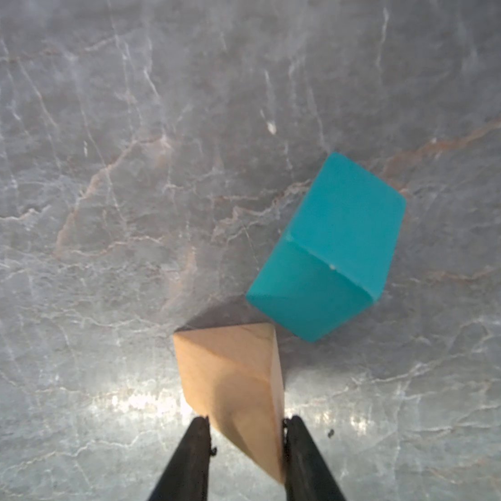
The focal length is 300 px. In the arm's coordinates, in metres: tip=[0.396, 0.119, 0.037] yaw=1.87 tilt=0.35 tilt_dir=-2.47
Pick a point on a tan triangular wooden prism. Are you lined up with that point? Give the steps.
Tan triangular wooden prism: at (227, 358)
Going straight down, the gripper lands at: (244, 438)
Gap right in the picture ≈ -0.006 m
Gap up in the picture ≈ 0.020 m
Picture right, in the arm's axes = (cos(yaw), sin(yaw)) = (cos(1.87), sin(1.87)) = (-0.295, 0.956)
Picture up, in the arm's axes = (-sin(yaw), cos(yaw)) = (-0.956, -0.295)
Move = gap right * picture right + gap up * picture up = -0.006 * (-0.295, 0.956) + 0.020 * (-0.956, -0.295) = (-0.017, -0.012) m
New position = tip + move = (0.396, 0.119) + (-0.017, -0.012) = (0.379, 0.107) m
Distance to move = sqrt((-0.017)^2 + (-0.012)^2) = 0.021 m
Lined up (within 0.02 m)? 0.021 >= 0.02, so no
